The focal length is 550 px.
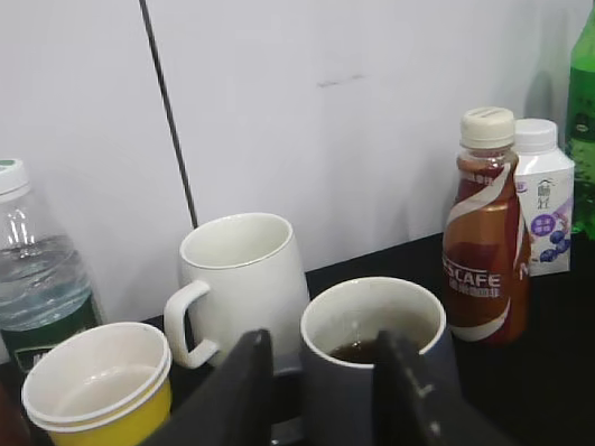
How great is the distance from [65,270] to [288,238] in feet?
0.47

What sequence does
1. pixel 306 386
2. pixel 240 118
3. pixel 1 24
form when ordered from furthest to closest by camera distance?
pixel 240 118
pixel 1 24
pixel 306 386

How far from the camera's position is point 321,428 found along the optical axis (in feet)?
0.95

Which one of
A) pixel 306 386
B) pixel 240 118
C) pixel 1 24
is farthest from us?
pixel 240 118

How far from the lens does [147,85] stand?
399mm

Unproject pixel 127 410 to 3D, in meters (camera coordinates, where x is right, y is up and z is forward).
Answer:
(-0.081, -0.090, 0.266)

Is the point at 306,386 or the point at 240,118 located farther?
the point at 240,118

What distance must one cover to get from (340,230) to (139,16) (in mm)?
237

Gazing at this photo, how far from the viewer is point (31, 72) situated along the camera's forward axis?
371mm

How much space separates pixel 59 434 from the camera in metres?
0.26

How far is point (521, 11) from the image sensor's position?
0.48 meters

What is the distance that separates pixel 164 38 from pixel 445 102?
0.24 m

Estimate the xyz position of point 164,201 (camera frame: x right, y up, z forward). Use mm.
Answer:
(-105, 17, 436)

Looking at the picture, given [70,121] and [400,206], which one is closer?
[70,121]

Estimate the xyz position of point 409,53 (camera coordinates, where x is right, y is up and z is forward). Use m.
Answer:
(0.093, 0.141, 0.458)

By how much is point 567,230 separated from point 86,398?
36.2cm

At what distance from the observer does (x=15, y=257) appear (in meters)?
0.33

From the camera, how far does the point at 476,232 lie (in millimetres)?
349

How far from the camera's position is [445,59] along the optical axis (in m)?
0.47

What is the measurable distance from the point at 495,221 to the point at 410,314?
0.286ft

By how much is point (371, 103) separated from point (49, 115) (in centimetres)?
24.6

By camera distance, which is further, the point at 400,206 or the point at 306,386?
the point at 400,206

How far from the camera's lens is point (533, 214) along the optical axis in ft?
1.40
